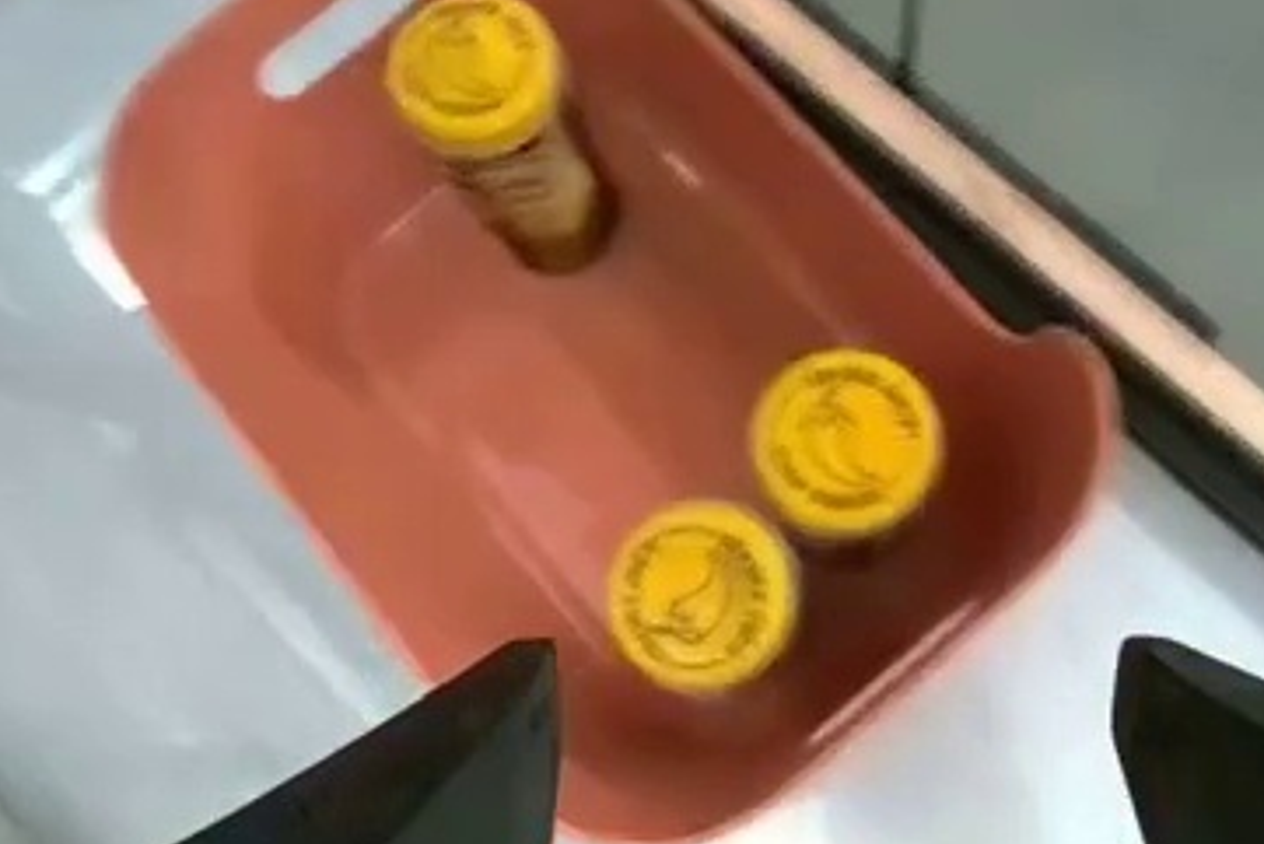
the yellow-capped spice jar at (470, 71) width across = 4.6 cm
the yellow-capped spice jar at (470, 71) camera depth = 32.8 cm
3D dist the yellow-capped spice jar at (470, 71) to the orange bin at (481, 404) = 13.6 cm
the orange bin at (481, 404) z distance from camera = 43.0 cm
